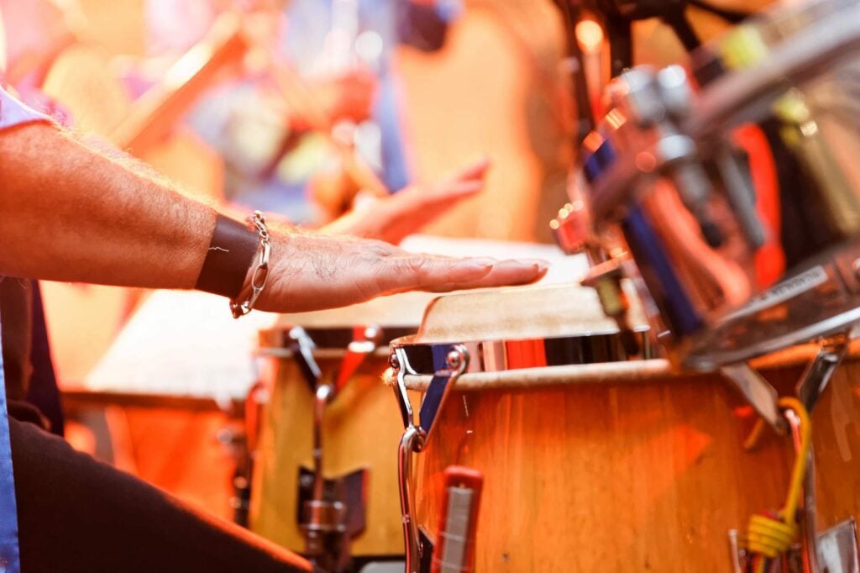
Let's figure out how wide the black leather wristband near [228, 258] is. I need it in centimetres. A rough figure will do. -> 3 centimetres.
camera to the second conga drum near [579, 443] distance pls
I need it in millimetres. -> 772 millimetres.
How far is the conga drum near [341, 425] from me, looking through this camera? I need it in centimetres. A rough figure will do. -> 110 centimetres.
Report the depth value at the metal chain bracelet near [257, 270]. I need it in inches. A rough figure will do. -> 33 inches.
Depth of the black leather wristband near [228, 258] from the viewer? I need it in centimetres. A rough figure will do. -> 83 centimetres.
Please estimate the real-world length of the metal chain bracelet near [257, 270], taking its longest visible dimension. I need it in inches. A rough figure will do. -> 3 inches.
